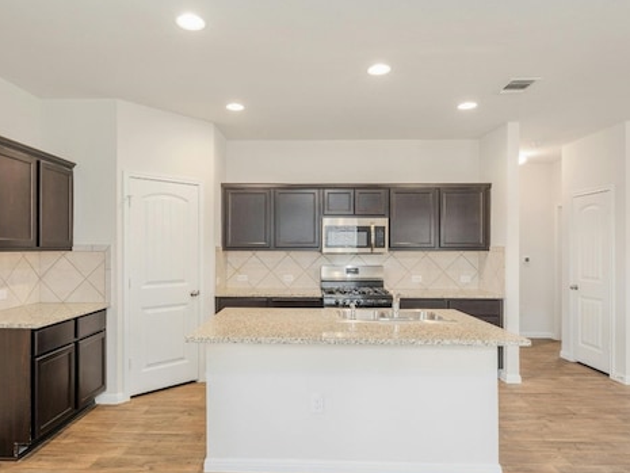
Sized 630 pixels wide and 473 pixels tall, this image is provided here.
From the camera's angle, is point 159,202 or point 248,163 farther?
point 248,163

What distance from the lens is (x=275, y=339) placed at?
2.59 m

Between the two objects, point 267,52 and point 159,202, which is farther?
point 159,202

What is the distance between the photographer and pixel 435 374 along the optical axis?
112 inches

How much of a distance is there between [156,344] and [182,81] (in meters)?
2.42

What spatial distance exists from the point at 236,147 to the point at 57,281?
8.70ft

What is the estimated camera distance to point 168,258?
4452mm

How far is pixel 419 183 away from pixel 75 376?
4128 millimetres

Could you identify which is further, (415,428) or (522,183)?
(522,183)

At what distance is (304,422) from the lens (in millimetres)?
2841

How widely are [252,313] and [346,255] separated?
92.6 inches

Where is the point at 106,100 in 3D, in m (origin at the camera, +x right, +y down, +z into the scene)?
(-1.90, -1.23, 4.12)

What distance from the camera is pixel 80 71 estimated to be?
3.45m

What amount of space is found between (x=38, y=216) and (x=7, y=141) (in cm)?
64

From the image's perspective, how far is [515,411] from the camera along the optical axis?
401cm

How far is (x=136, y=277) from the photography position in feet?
13.7

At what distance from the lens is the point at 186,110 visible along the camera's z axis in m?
4.46

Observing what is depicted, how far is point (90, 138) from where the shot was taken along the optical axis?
13.5 feet

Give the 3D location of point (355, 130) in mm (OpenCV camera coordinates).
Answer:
(454, -1199, 5301)

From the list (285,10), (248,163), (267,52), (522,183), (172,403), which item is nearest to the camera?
(285,10)

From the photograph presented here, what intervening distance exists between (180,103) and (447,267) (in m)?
3.62

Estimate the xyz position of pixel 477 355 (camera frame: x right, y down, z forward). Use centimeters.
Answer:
(99, 73, 284)

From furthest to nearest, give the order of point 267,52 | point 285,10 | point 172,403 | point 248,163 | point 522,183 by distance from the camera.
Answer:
point 522,183 > point 248,163 > point 172,403 > point 267,52 > point 285,10
